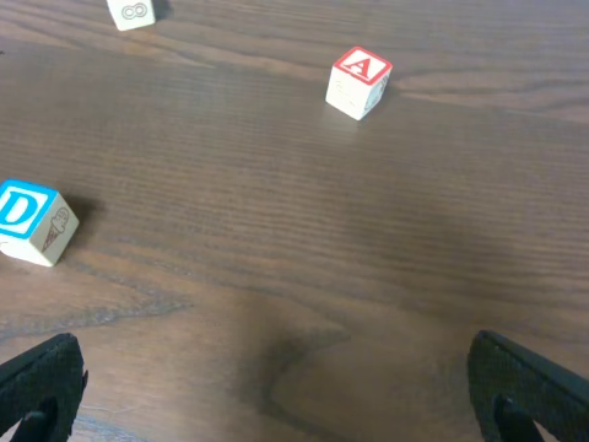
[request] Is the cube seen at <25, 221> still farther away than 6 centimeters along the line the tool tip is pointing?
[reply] Yep.
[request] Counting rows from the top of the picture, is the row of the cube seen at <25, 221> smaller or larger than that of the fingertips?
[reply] Smaller.
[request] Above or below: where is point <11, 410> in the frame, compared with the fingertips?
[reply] Below.
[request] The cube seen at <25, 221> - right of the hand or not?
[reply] Nope.
